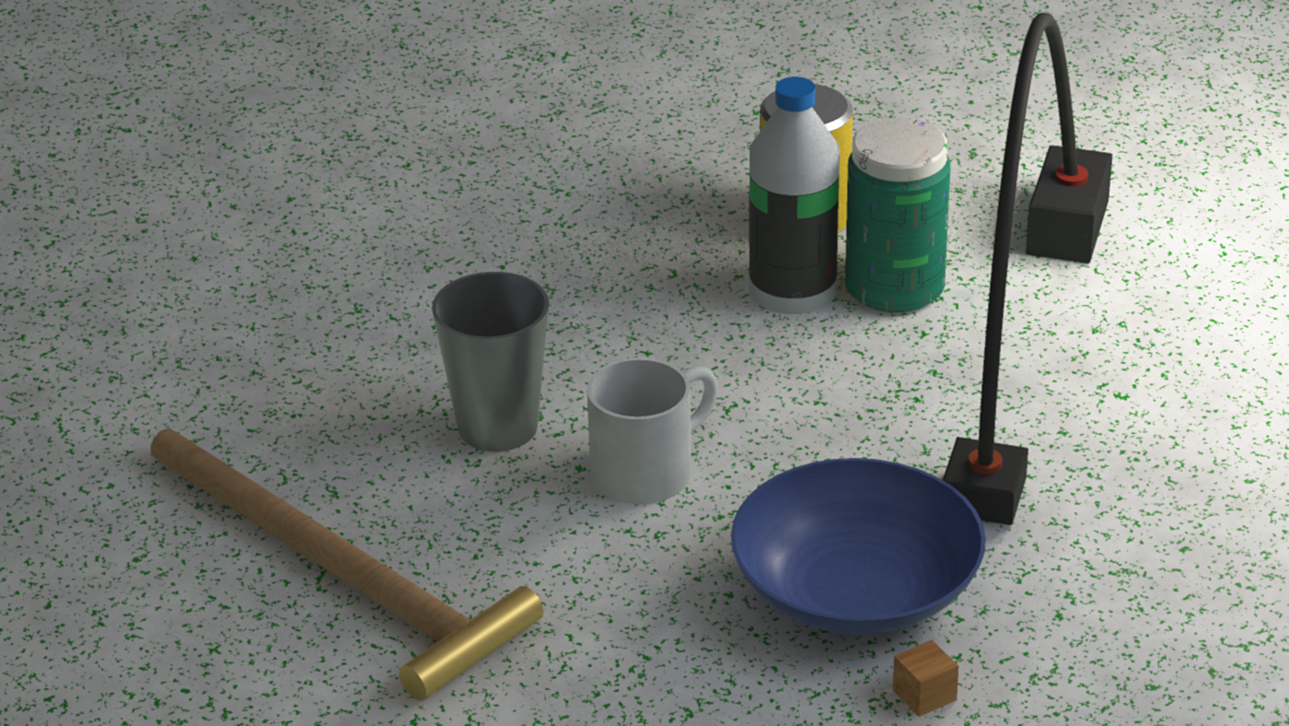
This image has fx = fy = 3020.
Compute the depth of the cup at [493, 356] in camera coordinates. [metres] Reply in plain English.

The cup at [493, 356] has a depth from the camera of 2.17 m.

Work out how far the surface at [959, 75] is from the camera's viewpoint. [metres] Reply in plain English.

Judging by eye, the surface at [959, 75] is 2.65 m from the camera.

Checking: how far is the jar at [897, 215] from my camera right now (metres)? Reply in plain English.

From the viewpoint of this photo, the jar at [897, 215] is 2.30 m away.

Taking 5 m as the threshold, is the hammer at [362, 571] beyond it from the camera? (yes/no)

no

Please compute the straight-line distance between the jar at [897, 215] and the surface at [389, 265]. [metres] Reply in plain English.

The segment joining the jar at [897, 215] and the surface at [389, 265] has a length of 0.42 m.

